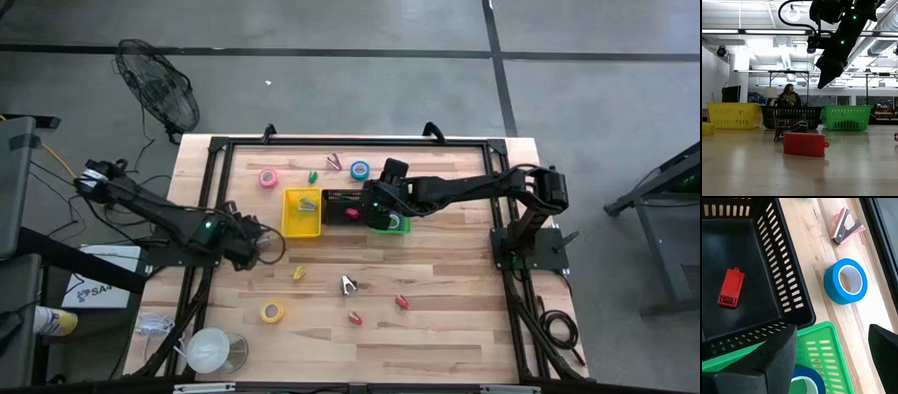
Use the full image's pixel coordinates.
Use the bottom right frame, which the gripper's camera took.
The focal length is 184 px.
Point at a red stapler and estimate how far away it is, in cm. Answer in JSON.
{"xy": [730, 287], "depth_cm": 17.5}
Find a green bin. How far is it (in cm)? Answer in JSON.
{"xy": [820, 356], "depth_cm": 20.5}
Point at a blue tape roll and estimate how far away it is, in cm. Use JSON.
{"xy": [803, 388], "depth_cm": 21.0}
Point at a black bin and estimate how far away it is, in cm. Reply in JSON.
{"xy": [775, 265], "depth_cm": 20.6}
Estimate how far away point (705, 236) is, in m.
0.192
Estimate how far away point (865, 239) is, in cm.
31.9
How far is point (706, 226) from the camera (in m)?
0.194
